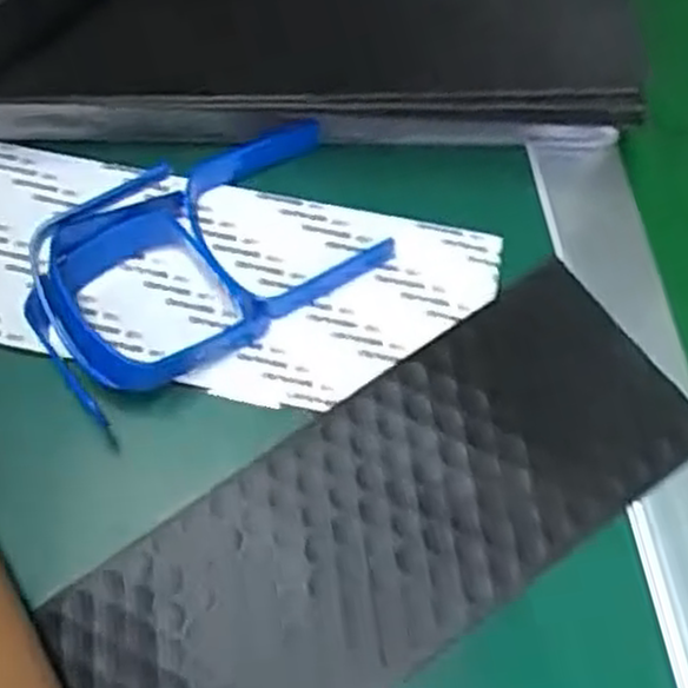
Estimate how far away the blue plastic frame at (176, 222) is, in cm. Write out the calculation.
Edge pixels: (24, 311), (320, 138)
Real size ~ 14.6 cm
Apparent size = sqrt((320 - 24)**2 + (311 - 138)**2) = 343 px
Focal length ~ 920 px
Depth = focal length * real size / apparent size = 920 * 14.6 / 343 = 39.2 cm
